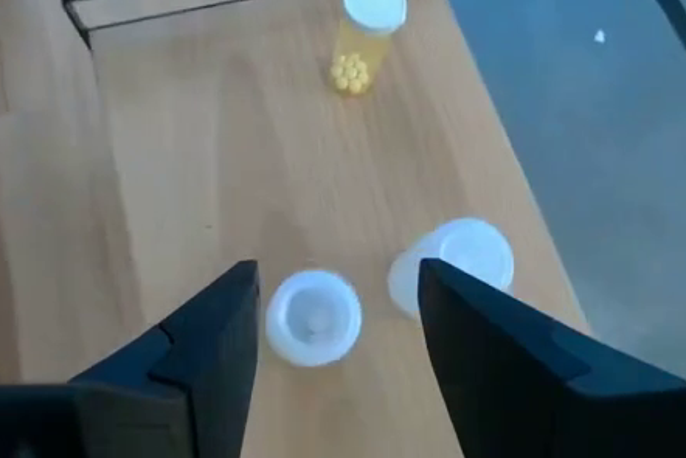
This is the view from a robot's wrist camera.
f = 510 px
end effector tip to the yellow bottle located at x=360, y=28 distance: 5 in
